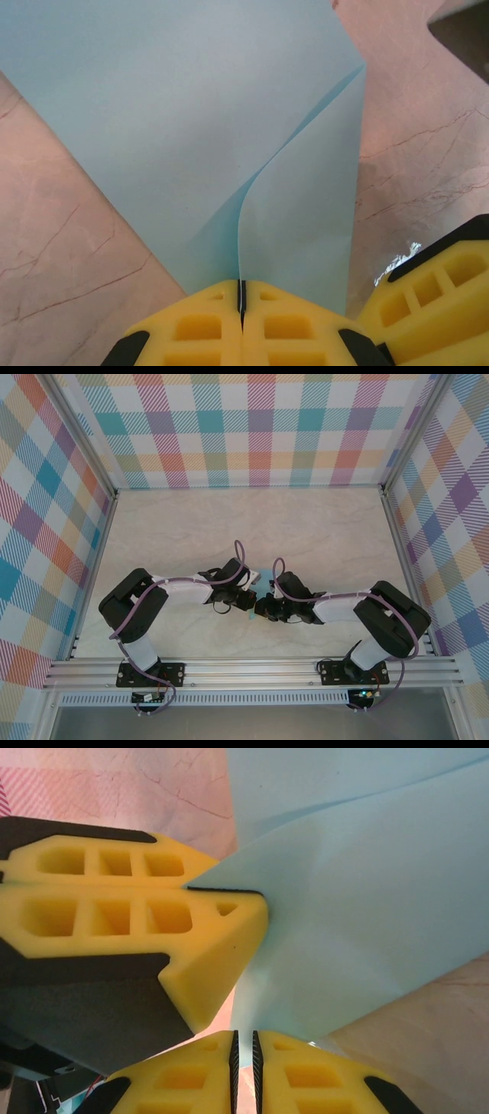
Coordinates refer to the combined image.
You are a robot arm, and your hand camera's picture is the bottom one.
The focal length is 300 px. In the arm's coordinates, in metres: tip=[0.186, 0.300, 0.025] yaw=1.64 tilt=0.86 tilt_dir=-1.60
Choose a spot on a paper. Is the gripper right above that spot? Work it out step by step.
Paper: at (367, 900)
Spot straight below the gripper: (269, 1030)
Gap right in the picture ≈ 0.024 m
Gap up in the picture ≈ 0.048 m
Picture right, in the arm's axes = (cos(yaw), sin(yaw)) = (cos(1.64), sin(1.64)) = (-0.069, 0.998)
Picture up, in the arm's axes = (-sin(yaw), cos(yaw)) = (-0.998, -0.069)
Move = gap right × picture right + gap up × picture up = 0.024 × (-0.069, 0.998) + 0.048 × (-0.998, -0.069) = (-0.050, 0.021) m
New position = tip + move = (0.186, 0.300) + (-0.050, 0.021) = (0.136, 0.321) m
Distance to move = √((-0.050)² + 0.021²) = 0.054 m
Lined up (within 0.02 m)? 0.054 ≥ 0.02, so no
